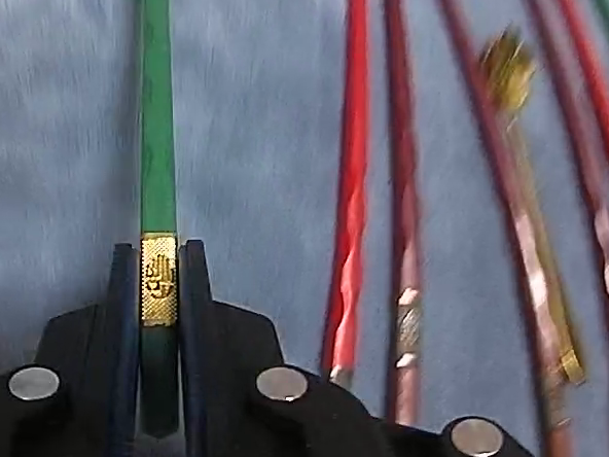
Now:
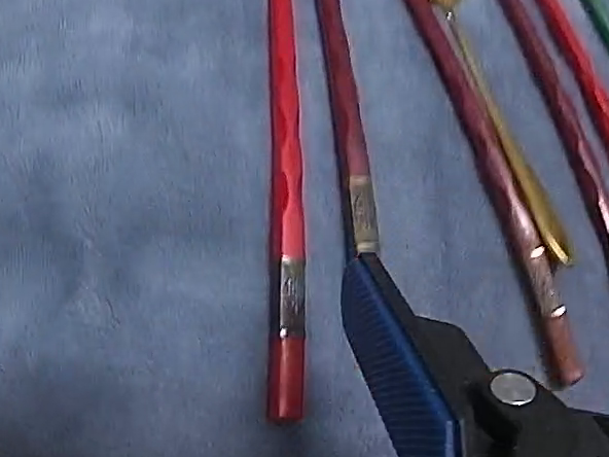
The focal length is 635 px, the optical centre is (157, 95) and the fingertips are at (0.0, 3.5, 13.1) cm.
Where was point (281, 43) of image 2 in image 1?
[353, 149]
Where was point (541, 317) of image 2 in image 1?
[547, 426]
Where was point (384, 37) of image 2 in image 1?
[449, 144]
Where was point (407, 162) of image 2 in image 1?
[455, 276]
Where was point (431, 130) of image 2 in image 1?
[480, 245]
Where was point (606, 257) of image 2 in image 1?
out of view
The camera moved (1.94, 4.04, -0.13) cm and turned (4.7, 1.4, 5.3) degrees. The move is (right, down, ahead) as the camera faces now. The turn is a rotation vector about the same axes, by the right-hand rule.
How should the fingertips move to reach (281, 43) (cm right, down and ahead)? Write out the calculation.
Same point in image 1: (353, 149)
Lens distortion: small
With the camera's turn undone = (353, 149) rotated by (-4.7, -1.4, -5.3) degrees = (344, 184)
Parallax in y = 184 - 43 = 141 px
Pixels from centre = 184 - 95 = 89 px
Depth = (focal length * move down - pixels from centre * move ahead) / parallax = (635 * 4.04 - 89 * (-0.13)) / 141 = (2565.4 - (-11.57)) / 141 = 2576.97 / 141 = 18.3 cm
Right of the camera = (x - centre x) * depth / focal length = (281 - 157) * 18.3 / 635 = 3.6 cm
Down from the camera = (y - centre y) * depth / focal length = (43 - 95) * 18.3 / 635 = -1.5 cm
From the fingertips = (right, down, depth) - fingertips = (3.6, -1.5, 18.3) - (0.0, 3.5, 13.1) = (3.6, -5.0, 5.2) cm
Would the fingertips close on that exact spot? no
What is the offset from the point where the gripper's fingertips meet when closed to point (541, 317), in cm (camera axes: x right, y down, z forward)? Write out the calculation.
Same point in image 1: (547, 426)
Lens distortion: too large to triangulate
Depth ~ 14.1 cm
Right of the camera ~ 10.4 cm
Down from the camera ~ 6.0 cm
From the fingertips = (right, down, depth) - fingertips = (10.4, 6.0, 14.1) - (0.0, 3.5, 13.1) = (10.4, 2.5, 1.0) cm
Would the fingertips close on that exact spot? no
